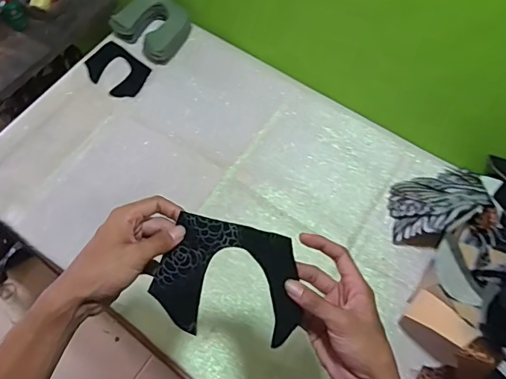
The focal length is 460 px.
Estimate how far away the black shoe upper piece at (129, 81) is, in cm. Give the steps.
Opposite edges: (92, 54), (141, 89)
Real size ≈ 13.7 cm
Apparent size = √((141 - 92)² + (89 - 54)²) = 60 px
Depth = focal length × real size / apparent size = 460 × 13.7 / 60 = 105.0 cm
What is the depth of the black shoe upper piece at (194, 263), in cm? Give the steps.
Opposite edges: (146, 272), (300, 308)
Real size ≈ 15.8 cm
Apparent size = √((300 - 146)² + (308 - 272)²) = 158 px
Depth = focal length × real size / apparent size = 460 × 15.8 / 158 = 46.0 cm
